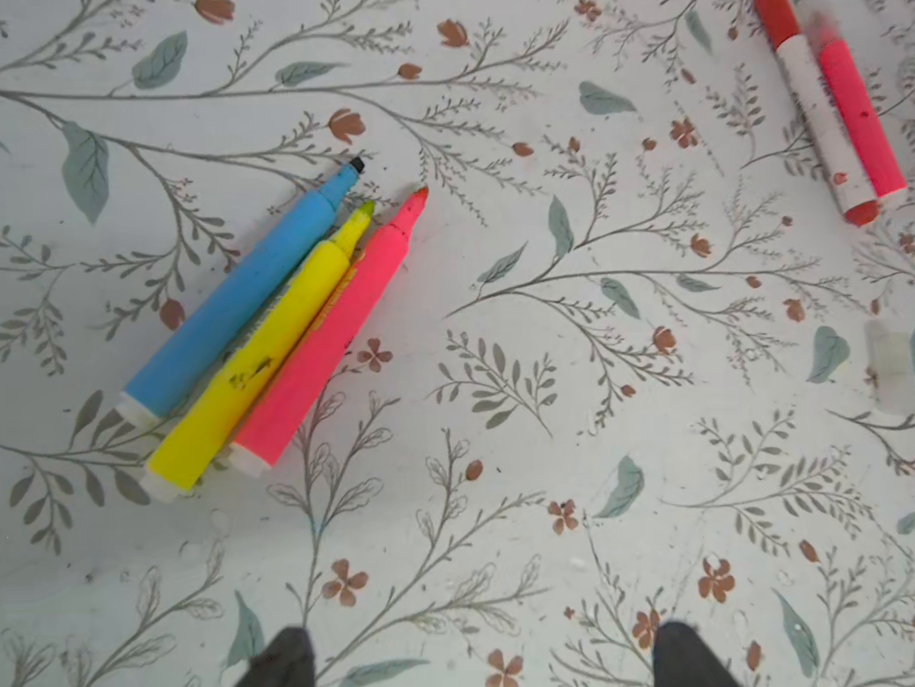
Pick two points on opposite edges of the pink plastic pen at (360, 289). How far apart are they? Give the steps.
Physical span ≈ 12.1 cm
Opposite edges: (242, 470), (426, 189)
Span in the image = sqrt((426 - 242)^2 + (470 - 189)^2) = 336 px
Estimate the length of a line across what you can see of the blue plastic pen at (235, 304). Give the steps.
Physical span ≈ 11.9 cm
Opposite edges: (129, 420), (363, 164)
Span in the image = sqrt((363 - 129)^2 + (420 - 164)^2) = 347 px
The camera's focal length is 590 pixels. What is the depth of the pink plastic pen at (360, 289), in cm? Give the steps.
Depth = focal length * physical span / span in the image = 590 * 12.1 / 336 = 21.2 cm
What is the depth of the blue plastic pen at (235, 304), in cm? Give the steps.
Depth = focal length * physical span / span in the image = 590 * 11.9 / 347 = 20.2 cm
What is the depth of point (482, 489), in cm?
22.3
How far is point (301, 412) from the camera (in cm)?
20.4
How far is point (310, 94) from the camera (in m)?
0.256
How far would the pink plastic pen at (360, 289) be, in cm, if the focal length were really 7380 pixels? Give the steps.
Depth = focal length * physical span / span in the image = 7380 * 12.1 / 336 = 265.8 cm
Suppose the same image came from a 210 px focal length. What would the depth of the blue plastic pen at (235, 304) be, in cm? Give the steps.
Depth = focal length * physical span / span in the image = 210 * 11.9 / 347 = 7.2 cm
